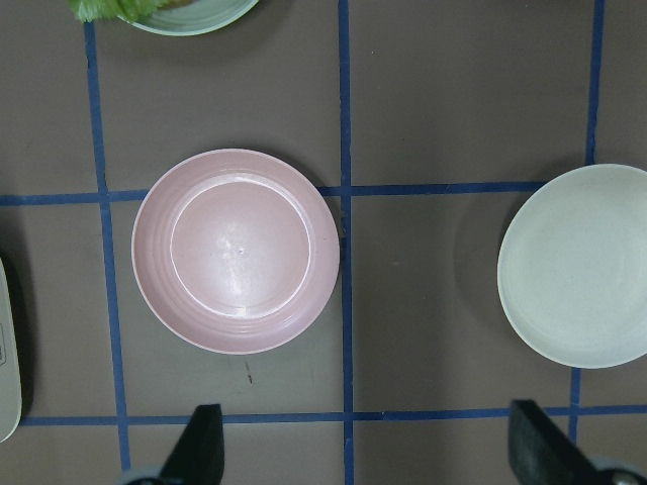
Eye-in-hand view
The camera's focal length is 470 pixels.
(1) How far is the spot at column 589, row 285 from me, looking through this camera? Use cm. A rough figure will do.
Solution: 48 centimeters
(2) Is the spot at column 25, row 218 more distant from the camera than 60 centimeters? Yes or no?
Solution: no
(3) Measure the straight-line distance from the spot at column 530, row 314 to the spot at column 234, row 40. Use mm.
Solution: 401 millimeters
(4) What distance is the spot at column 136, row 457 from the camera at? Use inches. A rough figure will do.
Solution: 20 inches
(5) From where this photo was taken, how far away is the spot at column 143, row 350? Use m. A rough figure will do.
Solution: 0.50 meters
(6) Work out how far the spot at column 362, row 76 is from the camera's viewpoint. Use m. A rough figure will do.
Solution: 0.46 meters
